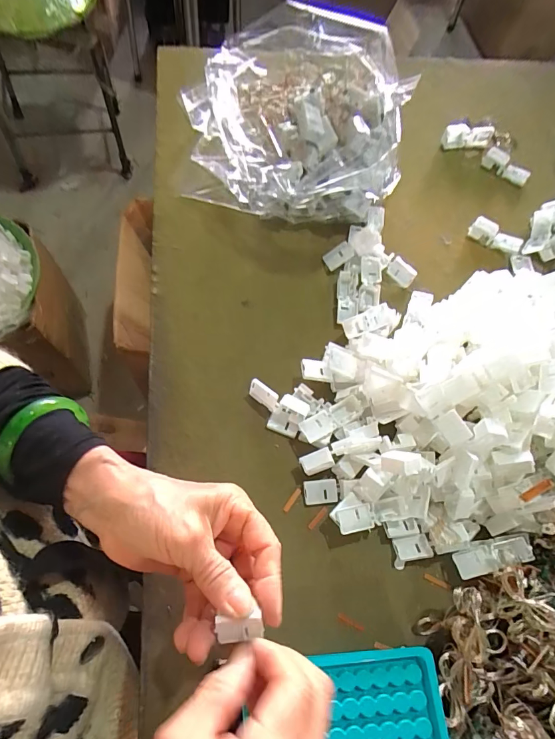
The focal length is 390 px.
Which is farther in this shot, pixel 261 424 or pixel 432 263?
pixel 432 263

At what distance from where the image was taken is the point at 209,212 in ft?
1.46

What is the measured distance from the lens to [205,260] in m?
0.42

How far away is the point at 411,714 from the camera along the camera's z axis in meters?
0.22

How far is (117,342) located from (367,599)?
707mm

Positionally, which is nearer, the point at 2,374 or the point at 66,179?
the point at 2,374

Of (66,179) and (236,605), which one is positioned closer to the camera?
(236,605)

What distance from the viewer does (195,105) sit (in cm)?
45.9

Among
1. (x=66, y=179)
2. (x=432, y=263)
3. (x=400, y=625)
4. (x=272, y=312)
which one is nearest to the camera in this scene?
(x=400, y=625)

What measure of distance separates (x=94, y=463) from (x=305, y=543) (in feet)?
0.56

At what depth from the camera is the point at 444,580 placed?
11.51 inches

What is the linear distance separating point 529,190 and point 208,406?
1.495ft

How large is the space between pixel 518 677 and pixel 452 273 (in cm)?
37.2

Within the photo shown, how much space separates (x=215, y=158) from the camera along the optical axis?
1.497 ft

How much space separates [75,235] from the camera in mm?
1303

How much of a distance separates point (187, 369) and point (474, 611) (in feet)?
0.97

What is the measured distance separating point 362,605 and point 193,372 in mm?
242

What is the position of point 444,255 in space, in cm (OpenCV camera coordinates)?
(17.8, -11.3, 46.1)

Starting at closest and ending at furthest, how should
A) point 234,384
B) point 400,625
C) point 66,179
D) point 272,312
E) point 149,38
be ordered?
point 400,625, point 234,384, point 272,312, point 66,179, point 149,38

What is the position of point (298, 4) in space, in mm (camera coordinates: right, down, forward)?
(17, -346, 461)

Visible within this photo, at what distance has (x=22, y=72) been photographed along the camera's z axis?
146.5cm

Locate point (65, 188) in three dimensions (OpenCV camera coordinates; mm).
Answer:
(-710, -574, 1396)

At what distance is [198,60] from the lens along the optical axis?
56.2 centimetres
